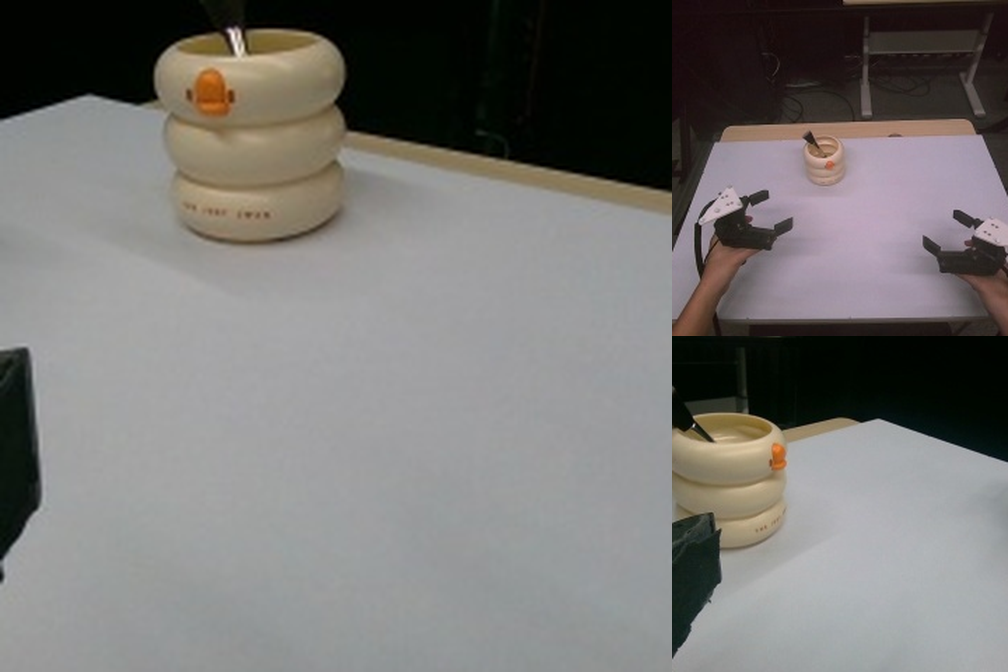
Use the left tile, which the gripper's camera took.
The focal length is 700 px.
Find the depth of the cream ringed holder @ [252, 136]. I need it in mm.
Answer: 351 mm
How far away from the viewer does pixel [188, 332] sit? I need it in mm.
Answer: 313 mm
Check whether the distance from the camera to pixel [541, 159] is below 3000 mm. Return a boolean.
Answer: True
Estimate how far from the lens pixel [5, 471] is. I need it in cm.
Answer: 7.7 cm
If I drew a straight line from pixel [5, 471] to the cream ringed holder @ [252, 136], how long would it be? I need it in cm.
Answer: 29.8 cm
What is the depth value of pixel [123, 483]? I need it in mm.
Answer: 233 mm
